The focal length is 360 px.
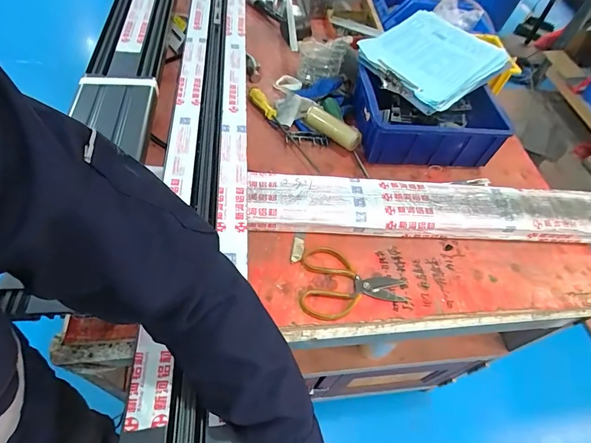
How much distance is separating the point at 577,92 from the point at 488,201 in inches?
72.03

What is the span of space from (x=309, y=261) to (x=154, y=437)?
32.3 centimetres

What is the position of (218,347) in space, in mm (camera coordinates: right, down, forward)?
(-70, 115, 331)

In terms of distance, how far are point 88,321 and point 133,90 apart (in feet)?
1.421

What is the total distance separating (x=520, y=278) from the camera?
2.067 ft

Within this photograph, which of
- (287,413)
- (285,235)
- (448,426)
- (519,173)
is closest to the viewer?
(287,413)

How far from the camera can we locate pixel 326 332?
0.561m

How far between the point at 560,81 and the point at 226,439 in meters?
2.603

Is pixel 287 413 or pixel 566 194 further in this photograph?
pixel 566 194

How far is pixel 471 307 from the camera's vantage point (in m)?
0.590

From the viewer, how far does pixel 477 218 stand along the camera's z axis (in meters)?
0.637

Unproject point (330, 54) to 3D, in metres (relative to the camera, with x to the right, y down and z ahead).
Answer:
(0.080, -0.377, 0.814)

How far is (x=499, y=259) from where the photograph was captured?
2.155ft

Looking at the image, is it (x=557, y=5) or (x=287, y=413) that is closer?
(x=287, y=413)

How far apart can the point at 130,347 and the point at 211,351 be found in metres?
0.243

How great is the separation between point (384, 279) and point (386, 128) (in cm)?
27.7

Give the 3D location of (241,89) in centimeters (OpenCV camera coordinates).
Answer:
(-11.0, -26.8, 73.5)

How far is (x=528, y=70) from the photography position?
2192mm

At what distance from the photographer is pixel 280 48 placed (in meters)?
0.920

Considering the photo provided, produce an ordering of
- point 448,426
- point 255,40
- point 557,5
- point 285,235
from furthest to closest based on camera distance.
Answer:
1. point 557,5
2. point 448,426
3. point 255,40
4. point 285,235

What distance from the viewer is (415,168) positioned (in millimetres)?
745

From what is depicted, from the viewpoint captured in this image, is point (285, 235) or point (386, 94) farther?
point (386, 94)

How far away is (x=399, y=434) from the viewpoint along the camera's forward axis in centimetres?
115.3
